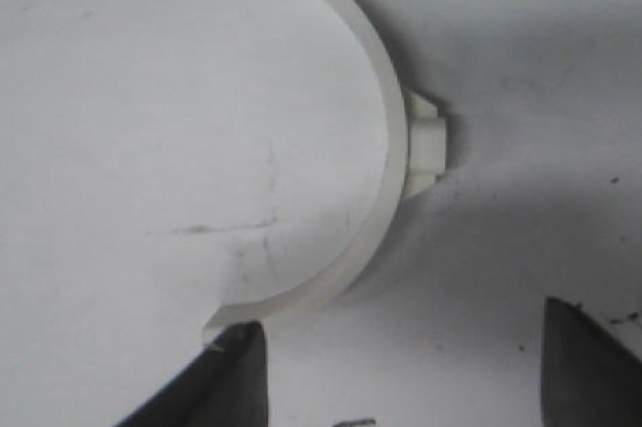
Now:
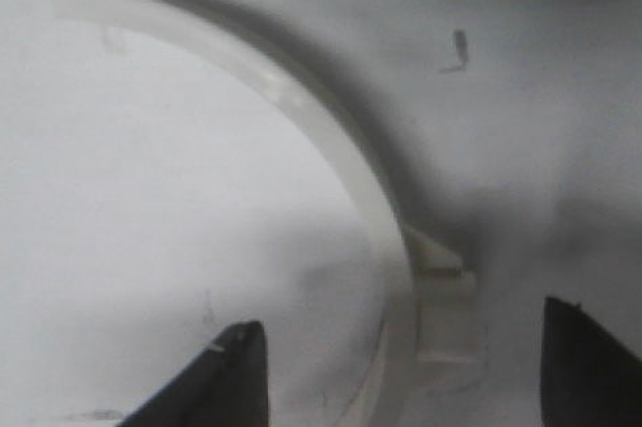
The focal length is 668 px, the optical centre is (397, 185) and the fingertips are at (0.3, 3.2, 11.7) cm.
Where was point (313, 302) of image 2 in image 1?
[343, 149]
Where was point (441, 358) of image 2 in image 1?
[424, 174]
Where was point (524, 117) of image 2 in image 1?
[476, 21]
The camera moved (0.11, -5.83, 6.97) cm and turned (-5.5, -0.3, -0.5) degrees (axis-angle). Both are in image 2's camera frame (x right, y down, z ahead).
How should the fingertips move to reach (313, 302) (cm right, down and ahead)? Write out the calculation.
In image 1: (343, 149)
Lens distortion: small
Without the rotation = (343, 149) rotated by (5.5, 0.3, 0.5) degrees = (347, 84)
Parallax in y = 84 - 302 = -218 px
Pixels from centre = 84 - 185 = -101 px
Depth = (focal length * move down - pixels from centre * move ahead) / parallax = (668 * (-5.83) - (-101) * 6.97) / (-218) = (-3894.44 - (-703.97)) / (-218) = -3190.47 / (-218) = 14.6 cm
Right of the camera = (x - centre x) * depth / focal length = (313 - 397) * 14.6 / 668 = -1.8 cm
Down from the camera = (y - centre y) * depth / focal length = (302 - 185) * 14.6 / 668 = 2.6 cm
Offset = (right, down, depth) - fingertips = (-1.8, 2.6, 14.6) - (0.3, 3.2, 11.7) = (-2.1, -0.6, 2.9) cm
Is that point where the fingertips would close? no
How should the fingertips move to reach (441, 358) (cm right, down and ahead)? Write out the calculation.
In image 1: (424, 174)
Lens distortion: small
Without the rotation = (424, 174) rotated by (5.5, 0.3, 0.5) degrees = (428, 110)
Parallax in y = 110 - 358 = -248 px
Pixels from centre = 110 - 185 = -75 px
Depth = (focal length * move down - pixels from centre * move ahead) / parallax = (668 * (-5.83) - (-75) * 6.97) / (-248) = (-3894.44 - (-522.75)) / (-248) = -3371.69 / (-248) = 13.6 cm
Right of the camera = (x - centre x) * depth / focal length = (441 - 397) * 13.6 / 668 = 0.9 cm
Down from the camera = (y - centre y) * depth / focal length = (358 - 185) * 13.6 / 668 = 3.5 cm
Offset = (right, down, depth) - fingertips = (0.9, 3.5, 13.6) - (0.3, 3.2, 11.7) = (0.6, 0.3, 1.9) cm
Is that point where the fingertips would close? no
